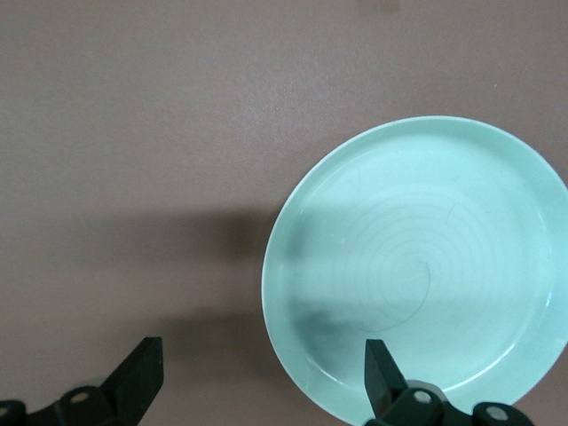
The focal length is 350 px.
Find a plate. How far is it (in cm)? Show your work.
Pixel: (421, 240)
Endpoints: (414, 118), (414, 379)
Size in the image = 379 - 118 = 261 px
Real size ≈ 15.7 cm
Distance from the camera = focal length × real size / size in the image = 350 × 15.7 / 261 = 21.1 cm
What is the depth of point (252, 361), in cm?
20.9
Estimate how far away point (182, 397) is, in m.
0.209
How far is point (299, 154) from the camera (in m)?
0.194
